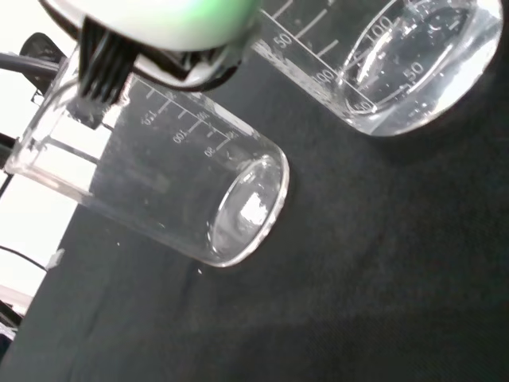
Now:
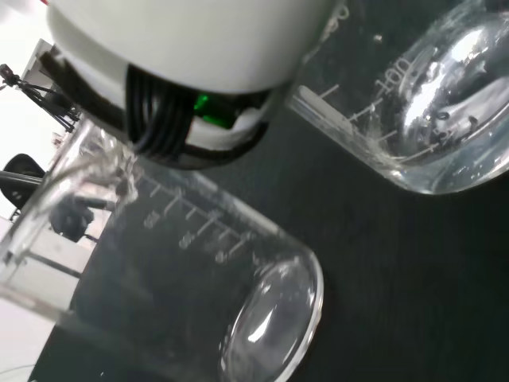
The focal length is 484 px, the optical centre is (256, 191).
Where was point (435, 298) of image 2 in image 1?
[362, 191]
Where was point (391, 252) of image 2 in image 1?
[341, 155]
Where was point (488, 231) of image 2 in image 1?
[409, 142]
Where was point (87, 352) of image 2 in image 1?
[105, 227]
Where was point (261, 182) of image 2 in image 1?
[255, 87]
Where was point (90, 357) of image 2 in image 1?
[108, 231]
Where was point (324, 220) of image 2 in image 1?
[299, 126]
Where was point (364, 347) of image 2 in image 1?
[309, 225]
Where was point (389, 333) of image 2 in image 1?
[327, 216]
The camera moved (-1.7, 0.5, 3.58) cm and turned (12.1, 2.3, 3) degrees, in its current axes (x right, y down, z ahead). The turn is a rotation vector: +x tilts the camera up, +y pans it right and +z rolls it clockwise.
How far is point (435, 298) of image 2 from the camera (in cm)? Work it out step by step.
In image 1: (362, 191)
Lens distortion: small
Corrected for the turn = (362, 191) rotated by (-12.1, -2.3, -3) degrees = (346, 289)
Parallax in x = 346 − 435 = -89 px
Pixels from centre = 346 − 256 = 90 px
Depth = (focal length × move right − pixels from centre × move ahead) / parallax = (484 × (-1.7) − 90 × 3.58) / (-89) = (-822.8 − 322.2) / (-89) = -1145 / (-89) = 12.9 cm
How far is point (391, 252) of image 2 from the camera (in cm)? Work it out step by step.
In image 1: (341, 155)
Lens distortion: small
Corrected for the turn = (341, 155) rotated by (-12.1, -2.3, -3) degrees = (322, 254)
Parallax in x = 322 − 391 = -69 px
Pixels from centre = 322 − 256 = 66 px
Depth = (focal length × move right − pixels from centre × move ahead) / parallax = (484 × (-1.7) − 66 × 3.58) / (-69) = (-822.8 − 236.28) / (-69) = -1059.08 / (-69) = 15.3 cm
